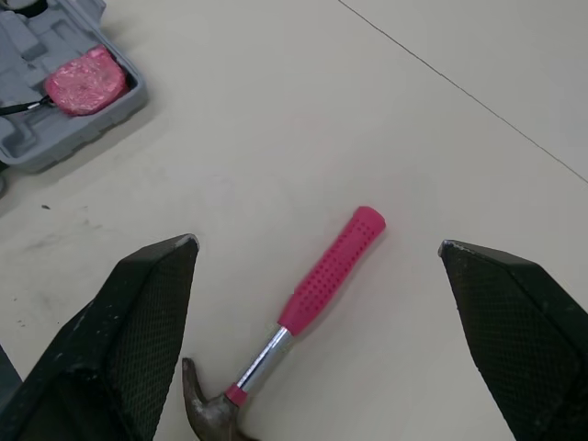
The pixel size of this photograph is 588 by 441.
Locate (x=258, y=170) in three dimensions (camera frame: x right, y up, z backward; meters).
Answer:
(-0.028, 0.040, -0.277)

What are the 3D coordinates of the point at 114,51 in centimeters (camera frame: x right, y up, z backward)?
(-14.9, 14.1, -29.2)

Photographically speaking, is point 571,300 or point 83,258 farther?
point 83,258

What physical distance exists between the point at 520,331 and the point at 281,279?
0.615 ft

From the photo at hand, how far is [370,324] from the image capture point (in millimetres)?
235

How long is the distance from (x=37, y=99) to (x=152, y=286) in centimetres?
30.1

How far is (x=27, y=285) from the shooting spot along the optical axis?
0.239 m

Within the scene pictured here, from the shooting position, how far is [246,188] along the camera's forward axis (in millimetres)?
271

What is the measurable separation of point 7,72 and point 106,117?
0.356ft

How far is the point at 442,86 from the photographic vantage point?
31.6cm

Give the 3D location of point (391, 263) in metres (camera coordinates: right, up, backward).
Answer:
(0.068, -0.028, -0.251)

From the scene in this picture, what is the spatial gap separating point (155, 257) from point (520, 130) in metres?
0.328

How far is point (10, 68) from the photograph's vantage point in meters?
0.296

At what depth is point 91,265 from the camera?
9.66 inches

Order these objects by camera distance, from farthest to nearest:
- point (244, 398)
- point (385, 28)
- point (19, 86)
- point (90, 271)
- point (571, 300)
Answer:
1. point (385, 28)
2. point (19, 86)
3. point (90, 271)
4. point (244, 398)
5. point (571, 300)

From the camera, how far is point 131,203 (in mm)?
263

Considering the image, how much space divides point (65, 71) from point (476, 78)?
34.9 centimetres

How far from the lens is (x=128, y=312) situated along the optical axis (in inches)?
2.40

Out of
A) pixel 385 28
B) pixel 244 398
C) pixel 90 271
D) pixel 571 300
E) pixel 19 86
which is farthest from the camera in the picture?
pixel 385 28

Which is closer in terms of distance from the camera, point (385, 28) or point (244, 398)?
point (244, 398)

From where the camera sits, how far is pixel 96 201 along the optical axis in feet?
0.863

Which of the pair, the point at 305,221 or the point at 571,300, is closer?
the point at 571,300

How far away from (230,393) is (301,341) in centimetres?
5.3
